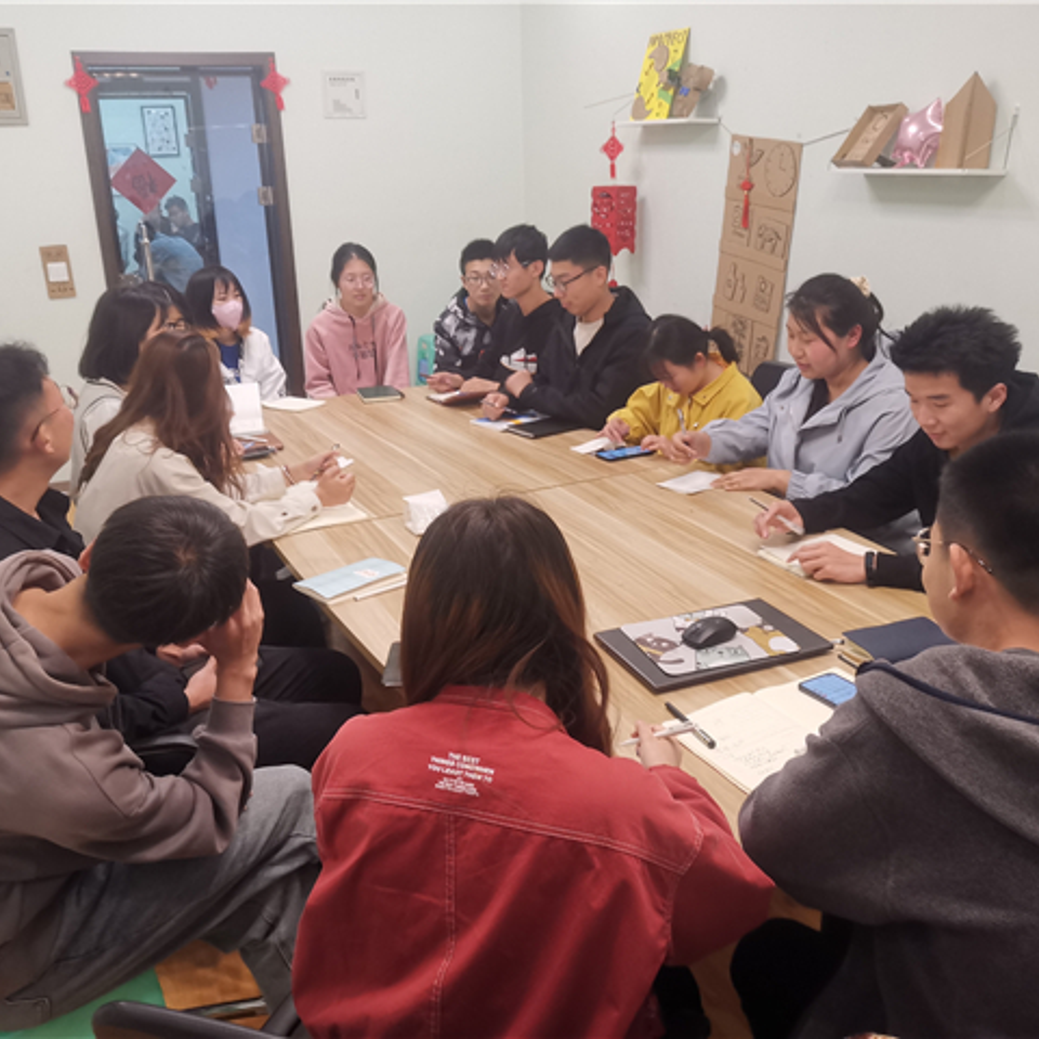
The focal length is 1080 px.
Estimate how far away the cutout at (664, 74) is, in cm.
476.0
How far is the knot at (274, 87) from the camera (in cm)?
560.5
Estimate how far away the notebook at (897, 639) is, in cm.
188.9
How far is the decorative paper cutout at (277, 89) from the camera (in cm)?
560.5
